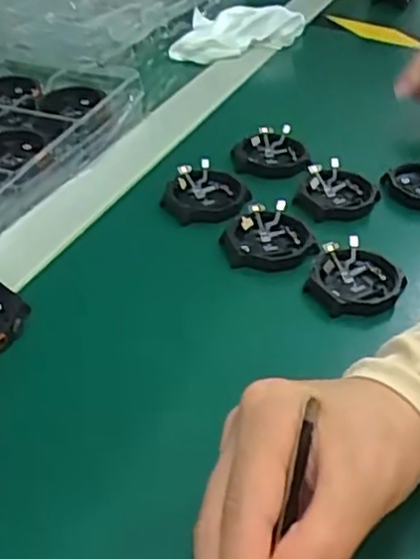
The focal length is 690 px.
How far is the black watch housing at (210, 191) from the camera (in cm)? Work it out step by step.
Edges: (177, 166), (232, 217)
True size: about 4.7 cm
Size in the image = sqrt((232 - 177)^2 + (217 - 166)^2) = 75 px
Distance from the camera = focal length * true size / size in the image = 690 * 4.7 / 75 = 43.2 cm
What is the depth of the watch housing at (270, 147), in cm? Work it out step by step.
Edges: (230, 153), (308, 153)
True size: about 5.4 cm
Size in the image = 308 - 230 = 78 px
Distance from the camera = focal length * true size / size in the image = 690 * 5.4 / 78 = 47.8 cm
